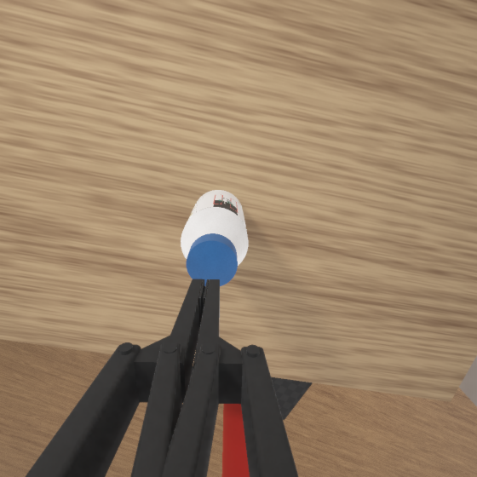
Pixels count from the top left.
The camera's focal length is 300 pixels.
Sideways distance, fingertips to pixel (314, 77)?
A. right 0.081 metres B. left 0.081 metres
A. right 0.081 metres
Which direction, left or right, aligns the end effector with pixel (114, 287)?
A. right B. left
B. left
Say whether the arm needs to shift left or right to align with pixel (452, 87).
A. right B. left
A. right
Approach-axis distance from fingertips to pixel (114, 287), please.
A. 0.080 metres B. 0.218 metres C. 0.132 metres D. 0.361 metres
C. 0.132 metres
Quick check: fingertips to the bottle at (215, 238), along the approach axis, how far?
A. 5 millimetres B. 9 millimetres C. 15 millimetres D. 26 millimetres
D. 26 millimetres
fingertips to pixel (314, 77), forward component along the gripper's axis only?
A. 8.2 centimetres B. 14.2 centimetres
B. 14.2 centimetres
